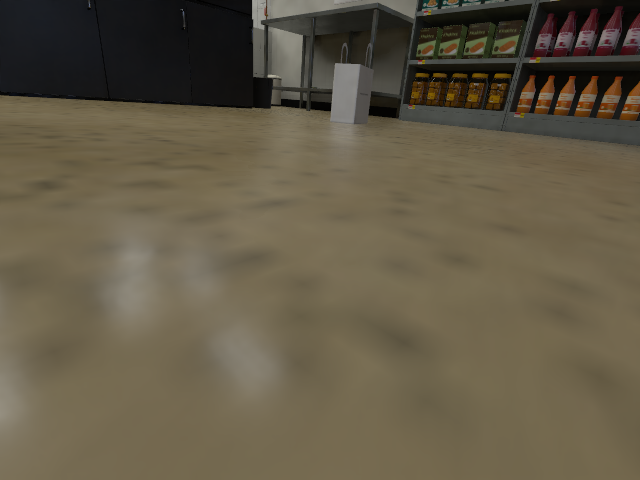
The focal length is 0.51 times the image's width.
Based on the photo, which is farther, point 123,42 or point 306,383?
point 123,42

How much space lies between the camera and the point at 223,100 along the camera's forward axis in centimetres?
274.0

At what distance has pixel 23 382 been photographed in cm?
11.7

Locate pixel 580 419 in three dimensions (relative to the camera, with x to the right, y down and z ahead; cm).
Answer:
(9.4, 6.5, 12.1)

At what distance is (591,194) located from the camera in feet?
1.676

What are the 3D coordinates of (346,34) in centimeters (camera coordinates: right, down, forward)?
(30.5, -236.4, 385.8)

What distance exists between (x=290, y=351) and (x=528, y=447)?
0.292ft

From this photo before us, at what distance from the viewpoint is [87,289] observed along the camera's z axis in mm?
173

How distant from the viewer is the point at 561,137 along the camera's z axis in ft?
7.644

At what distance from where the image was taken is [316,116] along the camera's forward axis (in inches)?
97.02

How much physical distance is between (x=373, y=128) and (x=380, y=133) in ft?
0.980

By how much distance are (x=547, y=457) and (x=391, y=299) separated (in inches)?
3.69

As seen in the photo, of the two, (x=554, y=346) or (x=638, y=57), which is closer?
(x=554, y=346)

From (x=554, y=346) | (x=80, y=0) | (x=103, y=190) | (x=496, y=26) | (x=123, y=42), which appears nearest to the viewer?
(x=554, y=346)

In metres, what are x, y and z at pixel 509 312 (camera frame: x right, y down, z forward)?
(0.104, 0.040, 0.183)

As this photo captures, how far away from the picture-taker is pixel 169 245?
0.753 feet

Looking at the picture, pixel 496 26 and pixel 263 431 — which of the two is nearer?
pixel 263 431

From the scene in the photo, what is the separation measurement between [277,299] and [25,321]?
4.36 inches

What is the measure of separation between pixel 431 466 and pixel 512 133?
270.0 centimetres

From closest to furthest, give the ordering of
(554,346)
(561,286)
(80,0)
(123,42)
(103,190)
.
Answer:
(554,346)
(561,286)
(103,190)
(80,0)
(123,42)

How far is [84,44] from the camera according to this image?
200.8 cm

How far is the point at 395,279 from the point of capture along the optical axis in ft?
0.685
